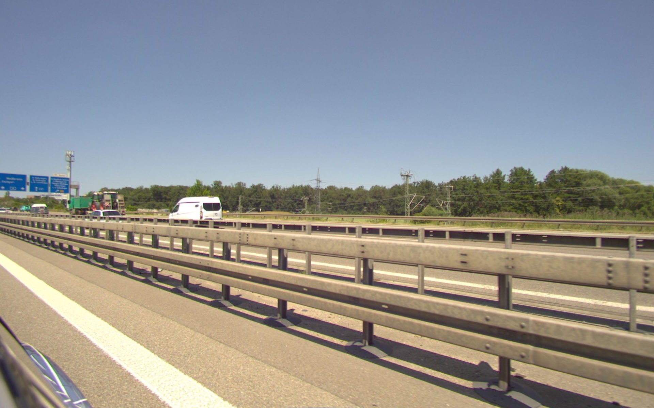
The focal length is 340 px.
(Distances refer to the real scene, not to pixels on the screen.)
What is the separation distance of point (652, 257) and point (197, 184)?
65.7 m

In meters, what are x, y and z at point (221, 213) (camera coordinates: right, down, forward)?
(-6.53, 0.69, 22.08)

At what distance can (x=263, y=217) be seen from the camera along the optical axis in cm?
4147

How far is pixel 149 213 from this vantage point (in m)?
72.6

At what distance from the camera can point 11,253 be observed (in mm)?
11658

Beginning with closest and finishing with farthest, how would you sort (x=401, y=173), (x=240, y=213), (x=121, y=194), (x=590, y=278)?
1. (x=590, y=278)
2. (x=240, y=213)
3. (x=121, y=194)
4. (x=401, y=173)

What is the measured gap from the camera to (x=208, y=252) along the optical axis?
12.4 m

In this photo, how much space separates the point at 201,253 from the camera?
12158 mm

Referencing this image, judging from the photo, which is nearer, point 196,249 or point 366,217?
point 196,249

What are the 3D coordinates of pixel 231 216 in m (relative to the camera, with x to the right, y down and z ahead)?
(-5.96, 0.89, 22.47)

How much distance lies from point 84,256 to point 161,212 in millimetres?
53670

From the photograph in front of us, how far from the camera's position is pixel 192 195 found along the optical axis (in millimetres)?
61479

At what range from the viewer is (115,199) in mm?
45293

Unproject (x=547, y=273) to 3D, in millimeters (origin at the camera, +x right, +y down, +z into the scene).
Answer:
(1552, 471, 2334)

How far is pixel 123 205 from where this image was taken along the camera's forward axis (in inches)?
1805

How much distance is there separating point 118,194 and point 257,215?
20280 millimetres

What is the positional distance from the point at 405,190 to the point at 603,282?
5657 centimetres

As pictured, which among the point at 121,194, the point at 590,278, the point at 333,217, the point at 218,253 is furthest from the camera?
the point at 121,194

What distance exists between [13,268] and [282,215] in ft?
101

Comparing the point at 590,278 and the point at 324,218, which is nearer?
the point at 590,278

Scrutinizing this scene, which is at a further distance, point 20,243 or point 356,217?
point 356,217

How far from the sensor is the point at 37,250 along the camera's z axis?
12920mm

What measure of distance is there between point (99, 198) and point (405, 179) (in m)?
47.1
